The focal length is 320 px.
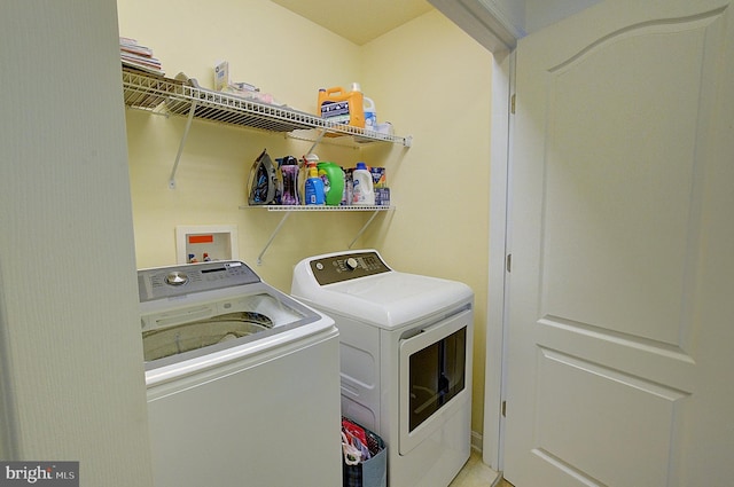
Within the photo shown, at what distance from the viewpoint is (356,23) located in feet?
7.30

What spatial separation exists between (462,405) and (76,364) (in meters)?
1.78

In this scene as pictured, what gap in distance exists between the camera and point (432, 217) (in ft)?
7.22

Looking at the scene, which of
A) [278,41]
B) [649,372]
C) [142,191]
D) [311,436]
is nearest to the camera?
[311,436]

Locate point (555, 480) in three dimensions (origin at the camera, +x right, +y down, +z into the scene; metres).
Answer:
(0.90, 1.14, 1.54)

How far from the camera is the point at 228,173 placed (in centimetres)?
184

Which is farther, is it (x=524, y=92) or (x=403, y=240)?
(x=403, y=240)

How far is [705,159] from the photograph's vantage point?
42.4 inches

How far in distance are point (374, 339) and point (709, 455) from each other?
1225 mm

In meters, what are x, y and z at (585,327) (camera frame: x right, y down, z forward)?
(0.96, 0.37, 1.41)

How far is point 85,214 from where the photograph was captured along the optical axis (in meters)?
0.41

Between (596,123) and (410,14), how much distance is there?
4.81 ft

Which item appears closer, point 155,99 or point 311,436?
point 311,436

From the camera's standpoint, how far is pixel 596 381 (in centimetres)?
138

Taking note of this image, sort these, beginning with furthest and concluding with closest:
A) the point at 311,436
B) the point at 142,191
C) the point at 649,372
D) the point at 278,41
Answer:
the point at 278,41
the point at 142,191
the point at 649,372
the point at 311,436

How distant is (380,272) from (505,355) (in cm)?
87

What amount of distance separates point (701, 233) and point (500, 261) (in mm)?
770

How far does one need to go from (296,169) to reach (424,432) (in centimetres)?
150

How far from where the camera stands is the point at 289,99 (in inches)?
81.7

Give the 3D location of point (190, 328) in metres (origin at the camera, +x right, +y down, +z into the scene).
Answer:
(-0.67, 0.32, 1.22)

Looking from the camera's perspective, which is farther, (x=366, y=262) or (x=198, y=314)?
(x=366, y=262)

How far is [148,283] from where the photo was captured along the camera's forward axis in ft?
4.29

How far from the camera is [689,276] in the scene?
1.13 meters
